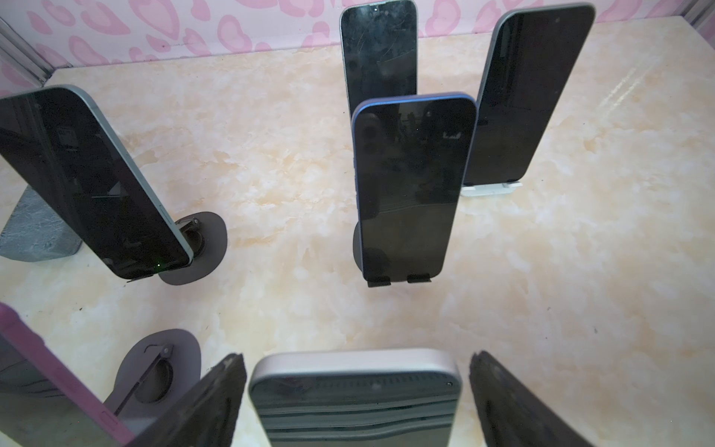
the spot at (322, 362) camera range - 8.0 centimetres
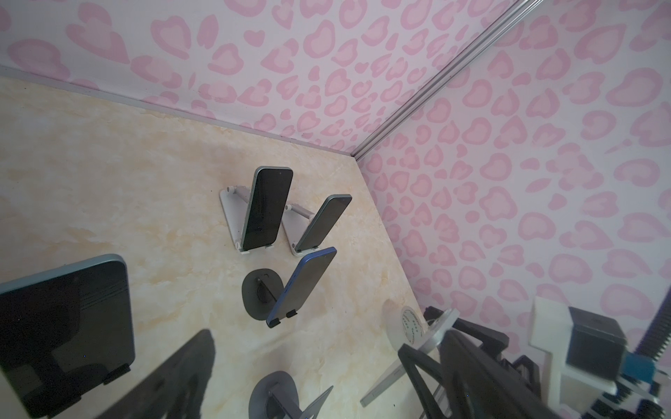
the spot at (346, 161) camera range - 83.7 centimetres
